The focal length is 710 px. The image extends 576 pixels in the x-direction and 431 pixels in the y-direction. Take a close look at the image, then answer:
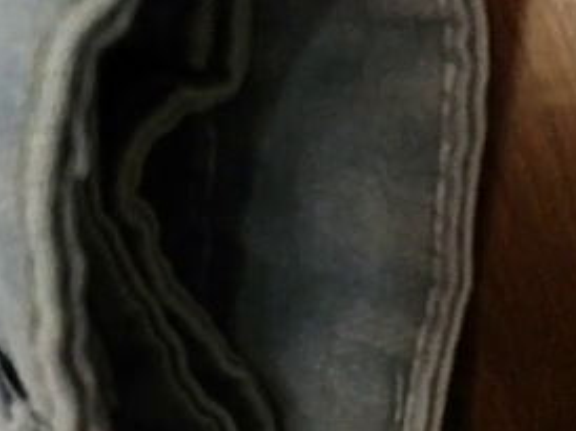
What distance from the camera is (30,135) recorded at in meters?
0.07

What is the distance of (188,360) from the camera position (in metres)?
0.10

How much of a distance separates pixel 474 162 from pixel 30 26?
53 mm

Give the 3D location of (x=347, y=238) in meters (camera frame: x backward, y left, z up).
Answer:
(-0.092, -0.008, -0.003)

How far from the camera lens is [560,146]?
7.7cm

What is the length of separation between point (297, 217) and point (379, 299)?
0.01 metres

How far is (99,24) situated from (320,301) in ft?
0.16

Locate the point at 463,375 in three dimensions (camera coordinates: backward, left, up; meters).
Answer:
(-0.092, -0.024, -0.022)

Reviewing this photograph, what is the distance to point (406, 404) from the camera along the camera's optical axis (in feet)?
0.30

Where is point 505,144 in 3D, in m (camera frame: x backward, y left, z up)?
(-0.081, -0.026, 0.008)

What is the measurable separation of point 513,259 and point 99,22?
0.181ft

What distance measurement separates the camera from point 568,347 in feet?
0.27

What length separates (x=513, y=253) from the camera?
83 millimetres

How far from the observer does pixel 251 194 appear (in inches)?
3.82

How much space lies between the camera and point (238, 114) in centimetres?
9.5

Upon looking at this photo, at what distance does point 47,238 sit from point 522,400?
6.2 centimetres

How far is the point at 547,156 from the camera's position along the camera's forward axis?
3.08 inches
